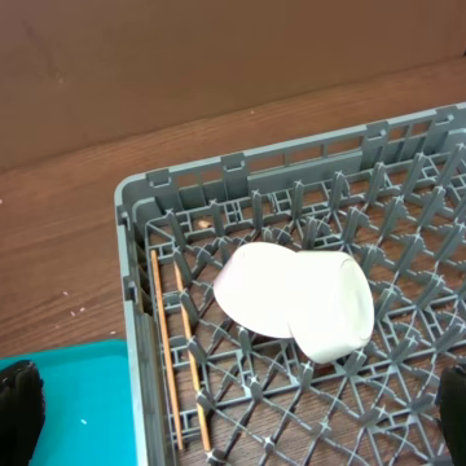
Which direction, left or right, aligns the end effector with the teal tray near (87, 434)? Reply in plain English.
Should be left.
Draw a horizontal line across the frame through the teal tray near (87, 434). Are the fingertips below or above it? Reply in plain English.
The fingertips appear above the teal tray near (87, 434) in the frame.
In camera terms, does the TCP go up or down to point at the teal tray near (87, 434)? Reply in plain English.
The answer is down.
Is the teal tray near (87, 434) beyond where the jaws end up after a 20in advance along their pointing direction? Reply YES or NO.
NO
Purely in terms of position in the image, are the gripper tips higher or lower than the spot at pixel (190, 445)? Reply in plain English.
In the image, the gripper tips appear higher than the spot at pixel (190, 445).
